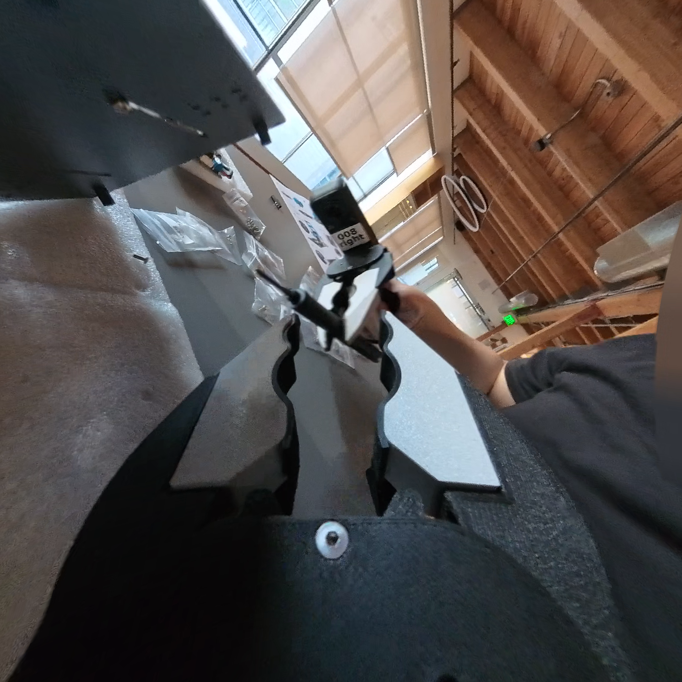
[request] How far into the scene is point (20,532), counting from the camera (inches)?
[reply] Approx. 3.4 inches
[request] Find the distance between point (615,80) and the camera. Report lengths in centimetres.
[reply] Approx. 250.0 centimetres
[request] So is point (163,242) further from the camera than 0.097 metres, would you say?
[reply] Yep
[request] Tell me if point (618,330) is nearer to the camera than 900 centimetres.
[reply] Yep
